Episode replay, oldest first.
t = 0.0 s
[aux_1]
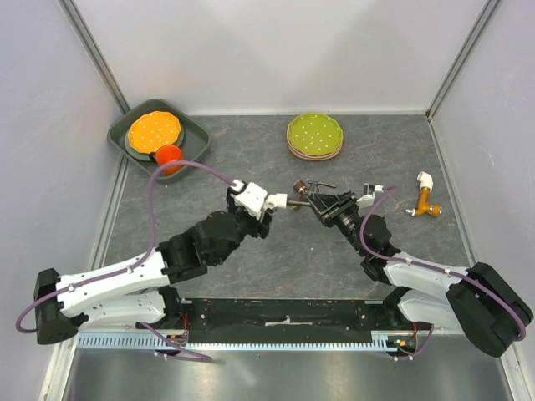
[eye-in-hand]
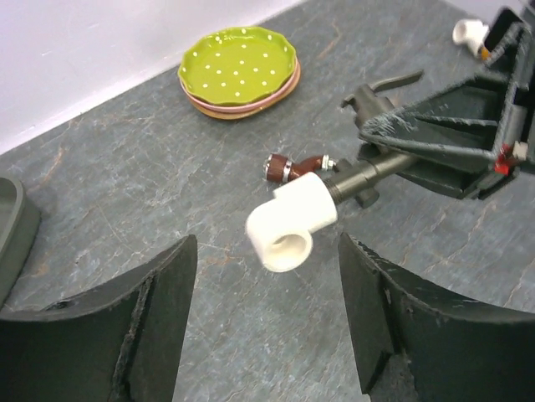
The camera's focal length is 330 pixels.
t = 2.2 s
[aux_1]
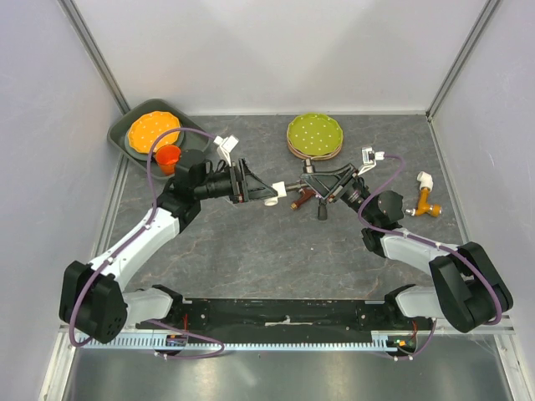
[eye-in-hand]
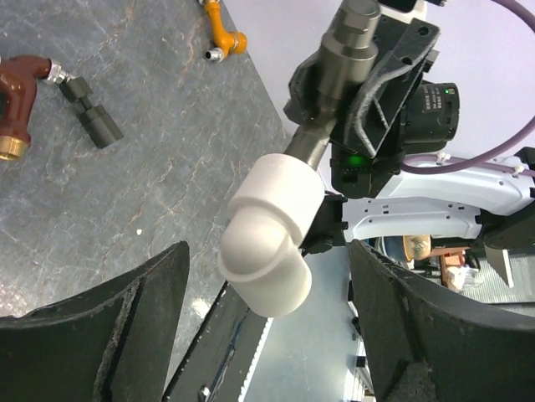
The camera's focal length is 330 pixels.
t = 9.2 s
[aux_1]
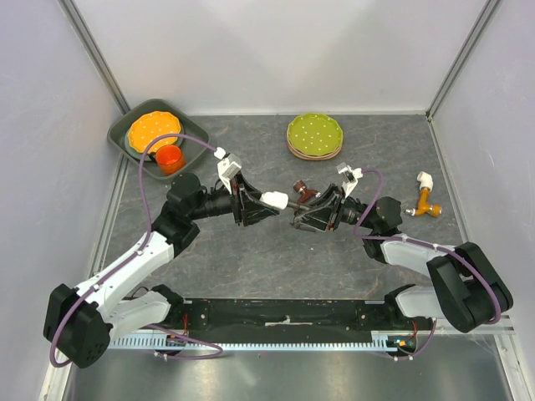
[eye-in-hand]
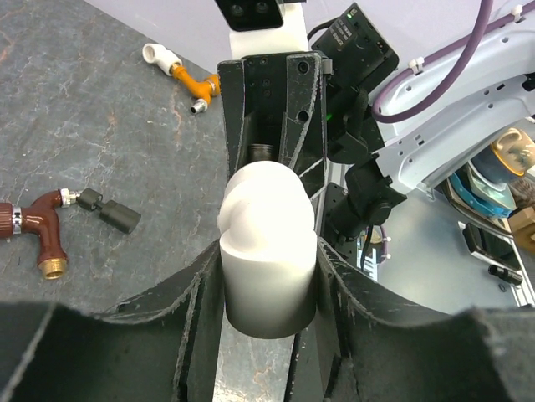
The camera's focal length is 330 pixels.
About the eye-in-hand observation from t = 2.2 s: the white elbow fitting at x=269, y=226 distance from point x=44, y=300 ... 265mm
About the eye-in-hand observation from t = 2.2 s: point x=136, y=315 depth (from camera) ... 87mm
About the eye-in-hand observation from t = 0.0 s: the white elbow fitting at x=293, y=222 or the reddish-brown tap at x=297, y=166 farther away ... The reddish-brown tap
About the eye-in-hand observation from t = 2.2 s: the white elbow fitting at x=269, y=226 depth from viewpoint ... 128mm
